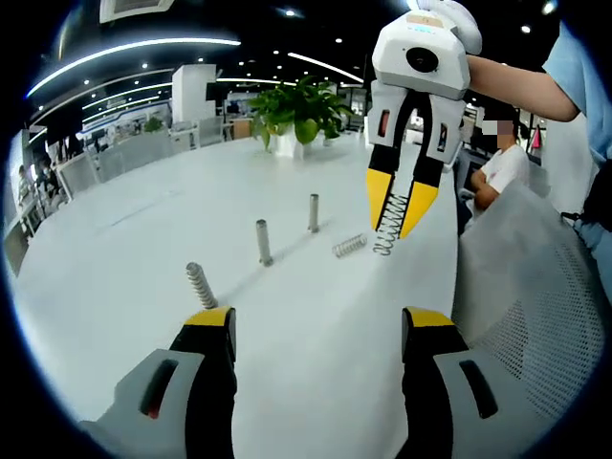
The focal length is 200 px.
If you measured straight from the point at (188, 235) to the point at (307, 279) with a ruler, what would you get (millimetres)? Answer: About 205 mm, straight-line.
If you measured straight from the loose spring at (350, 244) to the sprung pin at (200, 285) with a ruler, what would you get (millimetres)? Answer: About 192 mm, straight-line.
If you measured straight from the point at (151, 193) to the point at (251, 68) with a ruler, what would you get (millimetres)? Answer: About 6165 mm, straight-line.
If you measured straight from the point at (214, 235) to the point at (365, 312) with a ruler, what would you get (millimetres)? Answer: About 239 mm, straight-line.
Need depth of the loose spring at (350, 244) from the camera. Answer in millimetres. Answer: I'd estimate 270 mm.
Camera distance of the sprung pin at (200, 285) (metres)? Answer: Somewhere near 0.155 m.
